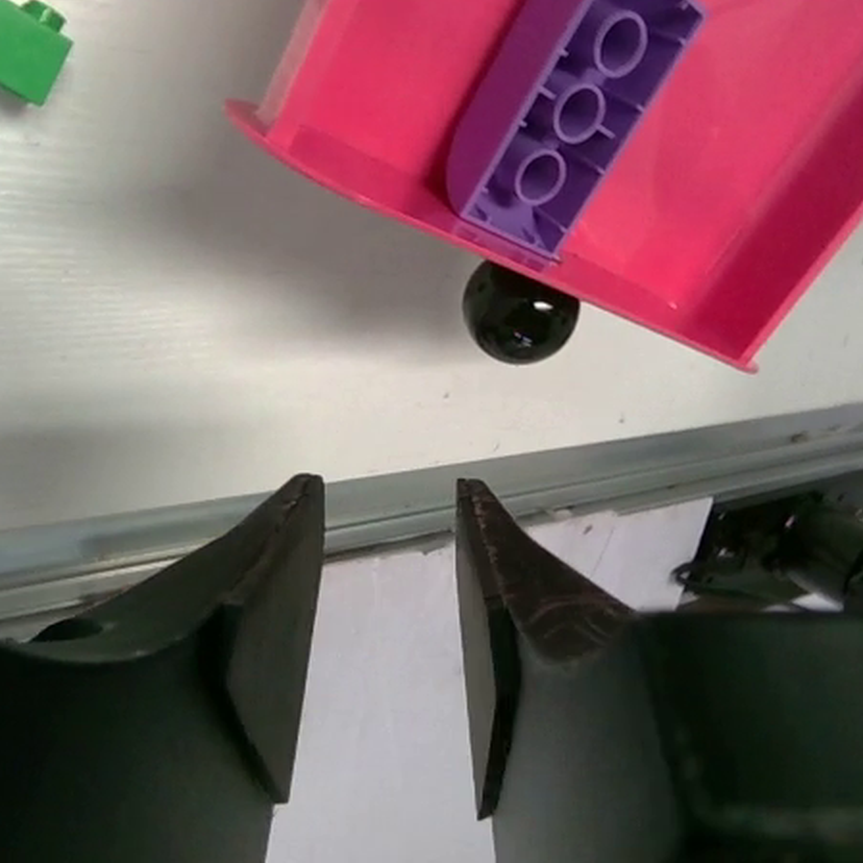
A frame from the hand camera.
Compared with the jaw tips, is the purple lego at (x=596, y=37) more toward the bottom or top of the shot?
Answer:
top
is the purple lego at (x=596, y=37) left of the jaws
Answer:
no
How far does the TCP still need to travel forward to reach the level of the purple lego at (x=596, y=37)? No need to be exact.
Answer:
8 cm
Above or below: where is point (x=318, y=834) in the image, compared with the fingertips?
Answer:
below
